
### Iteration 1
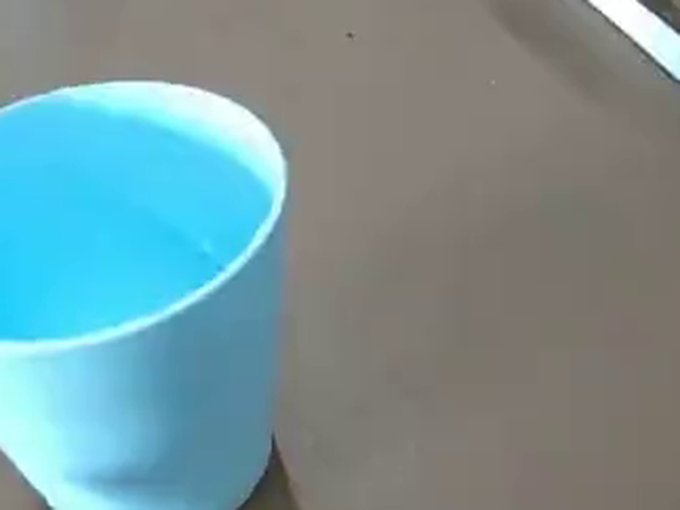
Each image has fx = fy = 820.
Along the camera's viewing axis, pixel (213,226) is 18.5 centimeters out.
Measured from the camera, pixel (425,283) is 24.3 centimeters away.
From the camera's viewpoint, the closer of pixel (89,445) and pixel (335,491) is pixel (89,445).
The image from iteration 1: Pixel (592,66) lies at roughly 33.0 centimeters from the camera.
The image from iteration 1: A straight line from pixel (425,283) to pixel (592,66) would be 14.1 centimeters long.

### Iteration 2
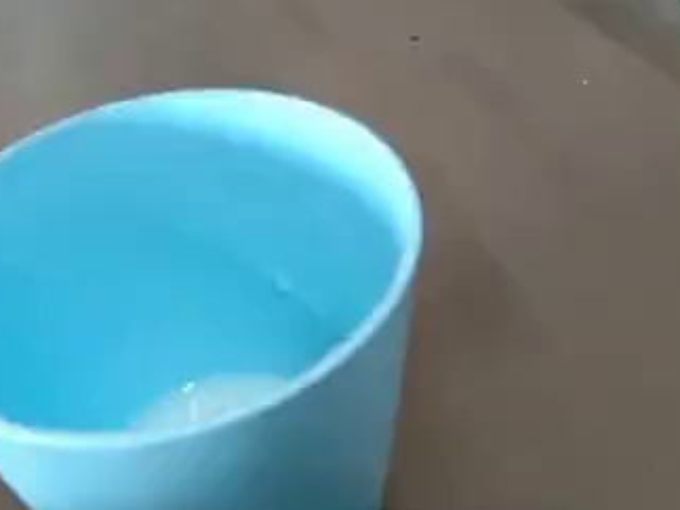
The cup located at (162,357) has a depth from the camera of 17.0 centimeters.
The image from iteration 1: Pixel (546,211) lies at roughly 26.6 centimeters from the camera.

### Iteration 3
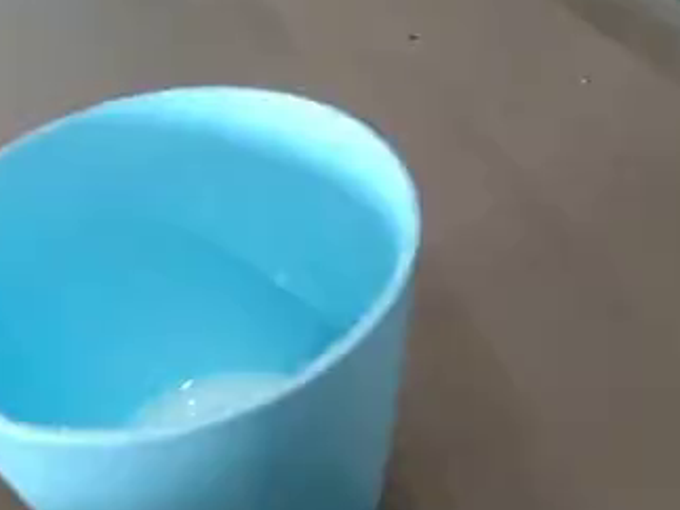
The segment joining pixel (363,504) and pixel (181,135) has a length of 7.0 centimeters.
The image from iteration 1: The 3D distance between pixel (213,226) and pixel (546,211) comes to 12.4 centimeters.
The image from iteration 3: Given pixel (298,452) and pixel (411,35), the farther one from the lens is pixel (411,35).
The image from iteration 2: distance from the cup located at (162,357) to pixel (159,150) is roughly 4.9 centimeters
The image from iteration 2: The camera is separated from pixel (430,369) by 20.0 centimeters.
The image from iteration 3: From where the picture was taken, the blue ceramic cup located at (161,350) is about 16.9 centimeters away.
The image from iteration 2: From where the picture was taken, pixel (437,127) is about 27.8 centimeters away.
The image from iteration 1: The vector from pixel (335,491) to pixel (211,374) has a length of 6.2 centimeters.
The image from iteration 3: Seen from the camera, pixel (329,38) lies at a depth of 33.3 centimeters.
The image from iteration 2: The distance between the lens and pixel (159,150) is 14.3 centimeters.
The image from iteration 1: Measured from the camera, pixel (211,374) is 14.6 centimeters away.
